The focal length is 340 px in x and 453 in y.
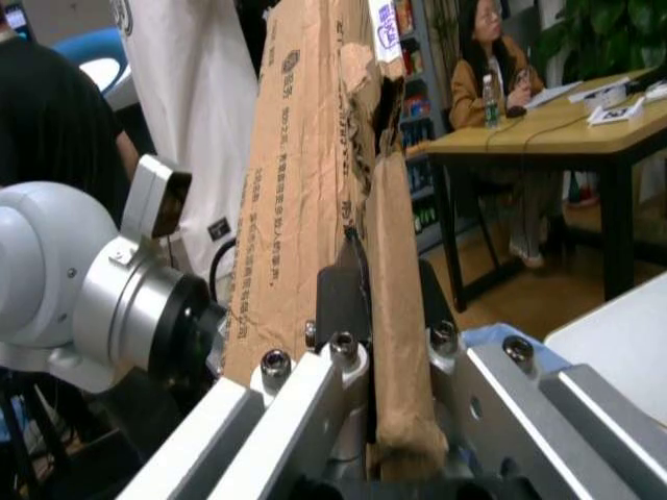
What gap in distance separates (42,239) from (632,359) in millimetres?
513

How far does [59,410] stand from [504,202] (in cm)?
281.7

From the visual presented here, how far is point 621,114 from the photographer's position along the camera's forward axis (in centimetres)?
97.9

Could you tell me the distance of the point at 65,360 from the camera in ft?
0.88

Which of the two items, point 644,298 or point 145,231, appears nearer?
point 145,231

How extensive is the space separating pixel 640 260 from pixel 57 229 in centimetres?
220.7

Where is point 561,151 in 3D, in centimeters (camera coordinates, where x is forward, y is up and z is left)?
(101.6, 22.8, -69.9)

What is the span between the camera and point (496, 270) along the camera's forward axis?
1.96 m

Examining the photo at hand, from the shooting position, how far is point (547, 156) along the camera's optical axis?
1065mm

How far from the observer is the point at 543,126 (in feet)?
4.06

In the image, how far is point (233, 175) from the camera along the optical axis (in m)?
0.80

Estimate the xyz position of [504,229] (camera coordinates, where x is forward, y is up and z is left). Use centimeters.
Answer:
(204.3, 10.0, -105.7)

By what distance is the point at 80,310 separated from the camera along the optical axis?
25.3cm

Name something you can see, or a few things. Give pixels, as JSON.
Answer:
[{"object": "cardboard", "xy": [324, 198]}]

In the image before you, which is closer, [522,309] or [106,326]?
[106,326]

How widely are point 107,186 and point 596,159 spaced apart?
1460 millimetres

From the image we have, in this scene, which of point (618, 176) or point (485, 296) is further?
point (485, 296)

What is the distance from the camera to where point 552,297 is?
1.72 m
